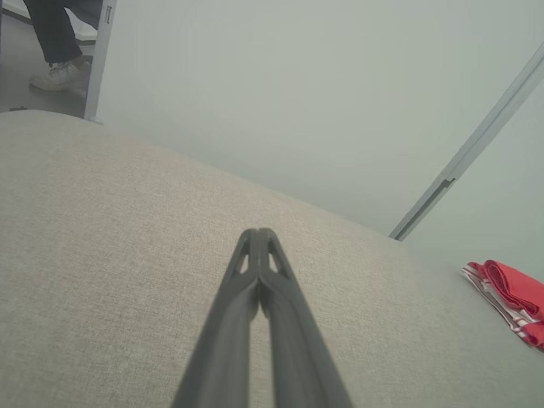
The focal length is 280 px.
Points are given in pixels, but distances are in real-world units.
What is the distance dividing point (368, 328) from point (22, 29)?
9.763 ft

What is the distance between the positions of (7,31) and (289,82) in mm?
2433

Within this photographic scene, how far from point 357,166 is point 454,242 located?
1.613 ft

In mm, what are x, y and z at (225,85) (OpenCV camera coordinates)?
(-124, -318, 750)

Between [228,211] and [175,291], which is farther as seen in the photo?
[228,211]

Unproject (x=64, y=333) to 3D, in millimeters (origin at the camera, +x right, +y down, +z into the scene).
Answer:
(-132, 83, 164)

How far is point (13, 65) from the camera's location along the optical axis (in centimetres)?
150.2

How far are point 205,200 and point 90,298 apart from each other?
195 millimetres

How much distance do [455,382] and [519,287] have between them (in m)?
0.359

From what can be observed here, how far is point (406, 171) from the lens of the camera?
2.881 ft

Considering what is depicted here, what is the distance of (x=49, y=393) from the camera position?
0.138 meters

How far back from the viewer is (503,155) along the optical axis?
867 millimetres

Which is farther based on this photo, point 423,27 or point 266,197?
point 423,27

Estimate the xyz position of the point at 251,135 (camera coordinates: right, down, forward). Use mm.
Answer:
(-59, -196, 809)

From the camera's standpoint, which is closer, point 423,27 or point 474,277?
point 474,277

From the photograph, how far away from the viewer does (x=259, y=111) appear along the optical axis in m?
0.783

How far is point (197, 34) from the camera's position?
0.697 m

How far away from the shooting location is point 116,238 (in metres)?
0.242

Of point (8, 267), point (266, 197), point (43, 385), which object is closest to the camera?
point (43, 385)

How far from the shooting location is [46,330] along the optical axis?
6.32 inches

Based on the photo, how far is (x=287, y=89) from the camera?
2.497 feet

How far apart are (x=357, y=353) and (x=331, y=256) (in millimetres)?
143

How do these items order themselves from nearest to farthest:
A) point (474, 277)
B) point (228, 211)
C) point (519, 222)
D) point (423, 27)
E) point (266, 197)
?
1. point (228, 211)
2. point (266, 197)
3. point (474, 277)
4. point (423, 27)
5. point (519, 222)
